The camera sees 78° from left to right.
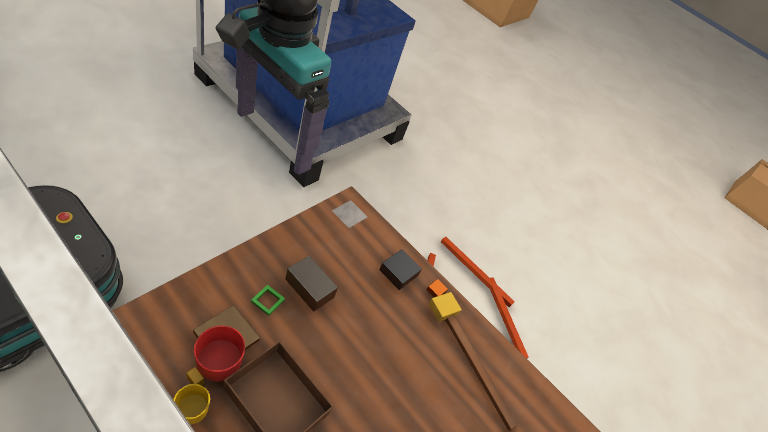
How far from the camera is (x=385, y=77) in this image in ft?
8.10

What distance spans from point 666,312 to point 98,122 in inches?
118.23

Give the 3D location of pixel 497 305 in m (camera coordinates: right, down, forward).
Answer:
(0.525, 0.414, 2.212)

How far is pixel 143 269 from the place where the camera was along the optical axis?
6.155 feet

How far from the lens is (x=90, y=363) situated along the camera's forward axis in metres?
0.29

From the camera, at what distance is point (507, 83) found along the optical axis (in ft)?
11.66

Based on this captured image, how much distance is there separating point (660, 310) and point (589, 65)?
244.1 cm

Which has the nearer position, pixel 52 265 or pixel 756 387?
pixel 52 265

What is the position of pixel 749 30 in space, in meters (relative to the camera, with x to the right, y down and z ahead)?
(4.331, -2.198, 5.667)

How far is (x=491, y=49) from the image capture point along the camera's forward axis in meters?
3.82

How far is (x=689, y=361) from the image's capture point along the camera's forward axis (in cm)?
234.0

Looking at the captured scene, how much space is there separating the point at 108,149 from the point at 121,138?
3.51 inches

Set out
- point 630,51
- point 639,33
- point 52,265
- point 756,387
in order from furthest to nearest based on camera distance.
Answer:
point 639,33 > point 630,51 > point 756,387 > point 52,265

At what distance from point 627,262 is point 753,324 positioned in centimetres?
75.5

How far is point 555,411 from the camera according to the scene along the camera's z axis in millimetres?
1025

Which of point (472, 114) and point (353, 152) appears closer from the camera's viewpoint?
point (353, 152)

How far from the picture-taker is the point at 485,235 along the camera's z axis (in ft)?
8.21

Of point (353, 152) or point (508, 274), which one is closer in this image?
point (508, 274)

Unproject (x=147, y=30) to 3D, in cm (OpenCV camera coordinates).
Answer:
(-138.6, -108.7, 280.3)

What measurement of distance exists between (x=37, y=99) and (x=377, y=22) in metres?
1.65

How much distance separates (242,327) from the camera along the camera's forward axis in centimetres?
93.9

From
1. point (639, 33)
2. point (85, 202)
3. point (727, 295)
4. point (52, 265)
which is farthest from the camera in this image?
point (639, 33)

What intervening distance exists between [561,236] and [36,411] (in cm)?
242.6
